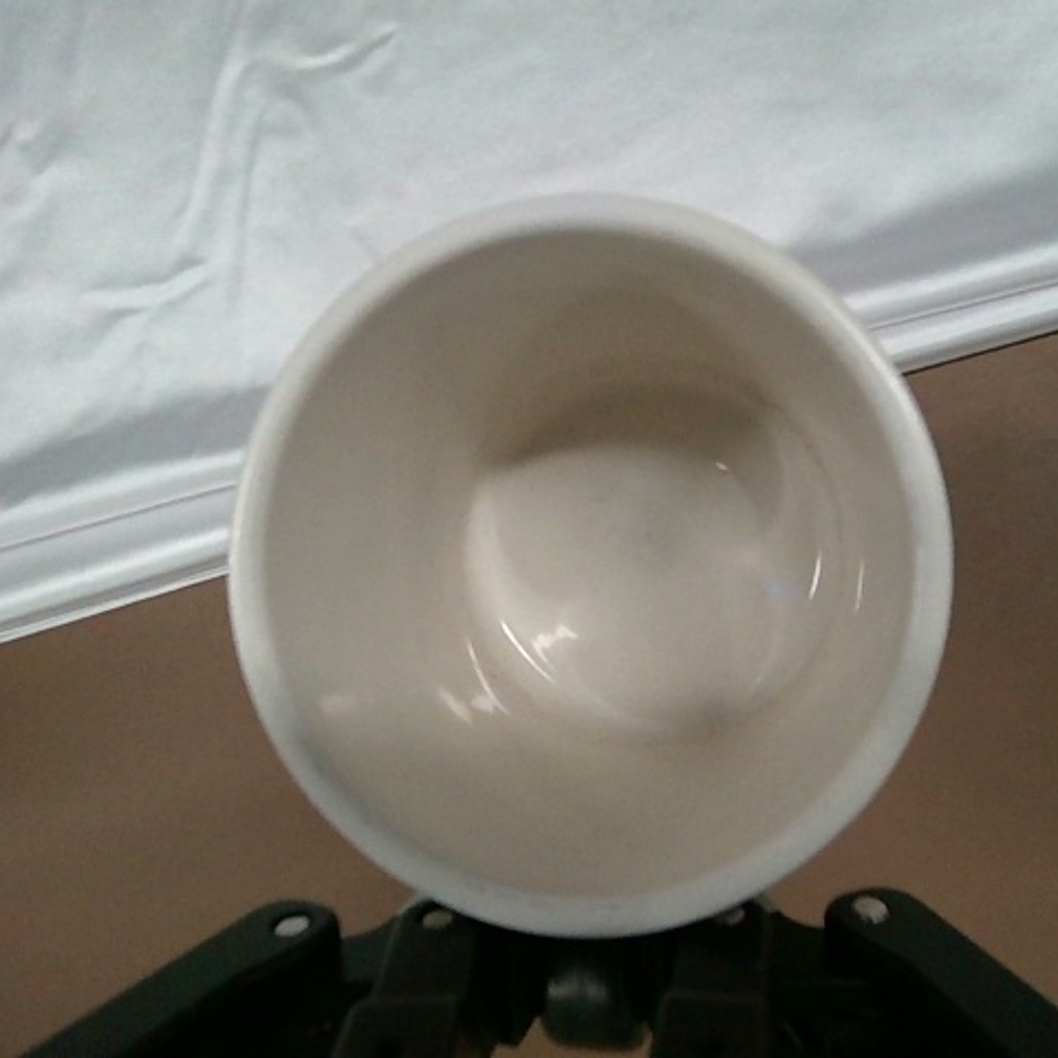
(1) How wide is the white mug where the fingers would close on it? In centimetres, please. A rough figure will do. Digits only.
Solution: 9
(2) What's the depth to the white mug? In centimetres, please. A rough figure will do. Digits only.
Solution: 19
